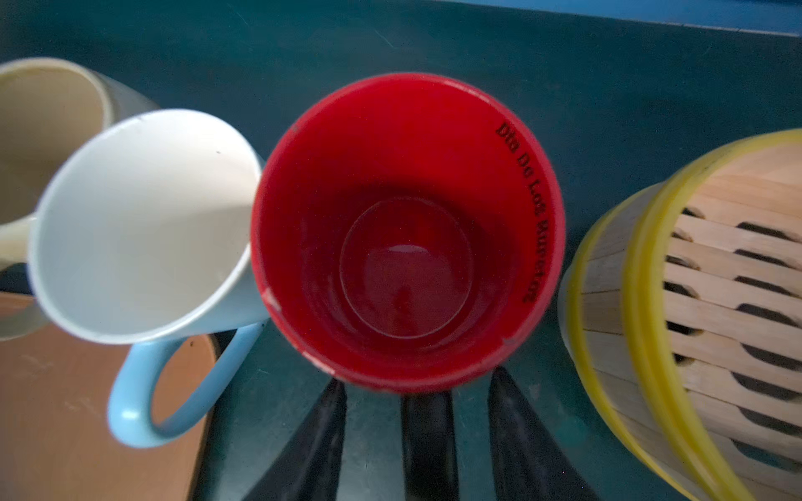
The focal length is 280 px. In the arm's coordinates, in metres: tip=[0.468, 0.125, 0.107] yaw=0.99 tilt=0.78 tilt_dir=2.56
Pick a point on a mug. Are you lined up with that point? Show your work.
Mug: pixel (140, 247)
Going straight down, the gripper lands at: (403, 394)
Offset right in the image ≈ -0.113 m
Offset up in the image ≈ 0.049 m
Image right, in the arm's axes = (cos(yaw), sin(yaw)) = (cos(0.99), sin(0.99)) = (0.549, 0.836)
Image up, in the arm's axes = (-sin(yaw), cos(yaw)) = (-0.836, 0.549)
Move = offset right × image right + offset up × image up = -0.113 × (0.549, 0.836) + 0.049 × (-0.836, 0.549) = (-0.103, -0.068) m
Goal = tip + move = (0.468, 0.125) + (-0.103, -0.068) = (0.365, 0.057) m
Distance to move = √((-0.103)² + (-0.068)²) = 0.123 m
Lined up (within 0.02 m)? 0.123 ≥ 0.02, so no
